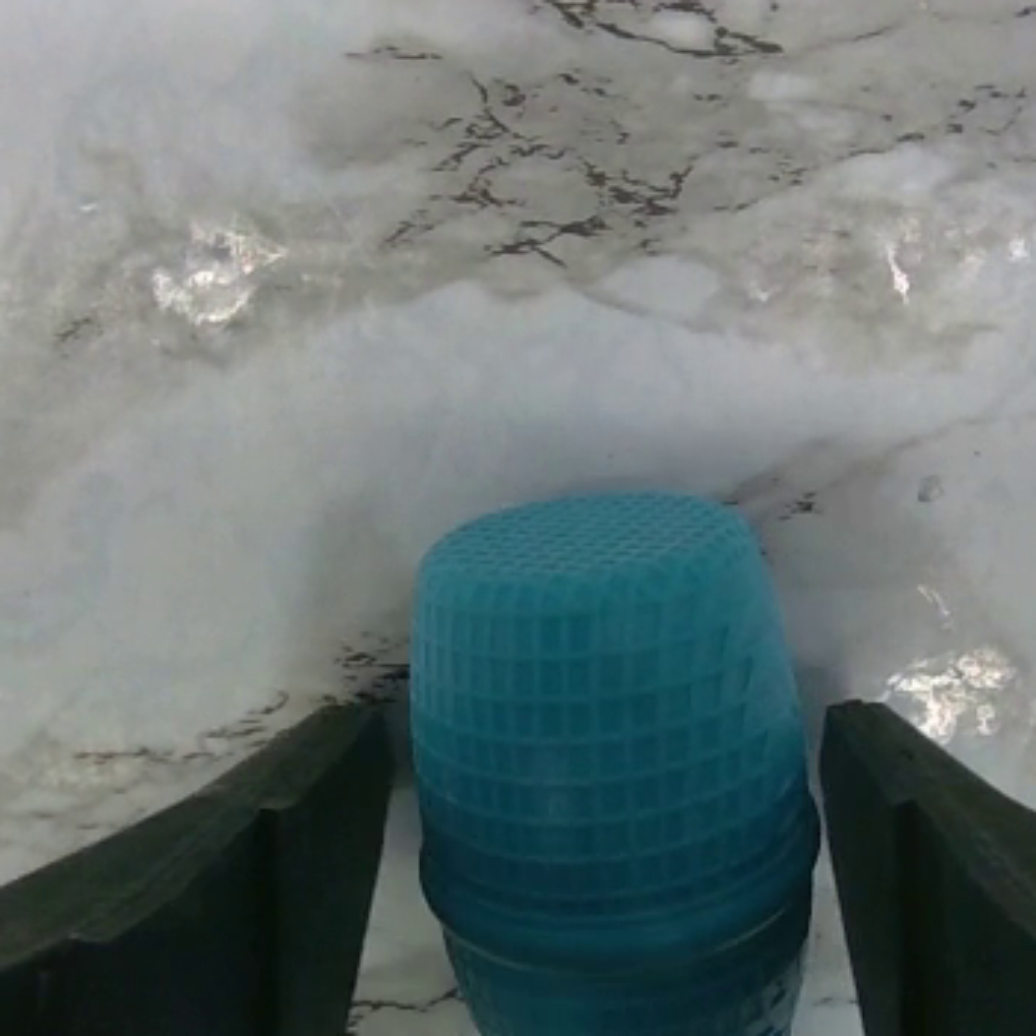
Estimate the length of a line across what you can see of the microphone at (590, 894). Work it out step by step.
Actual size ≈ 4.2 cm
Edges: (433, 906), (810, 878)
Size in pixels = √((810 - 433)² + (906 - 878)²) = 378 px
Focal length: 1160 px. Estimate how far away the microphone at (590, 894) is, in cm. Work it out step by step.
Distance = focal length × actual size / size in pixels = 1160 × 4.2 / 378 = 12.9 cm
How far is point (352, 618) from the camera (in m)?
0.149
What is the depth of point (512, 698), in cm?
11.7
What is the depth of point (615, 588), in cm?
11.6
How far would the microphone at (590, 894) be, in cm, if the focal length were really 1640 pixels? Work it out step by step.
Distance = focal length × actual size / size in pixels = 1640 × 4.2 / 378 = 18.2 cm
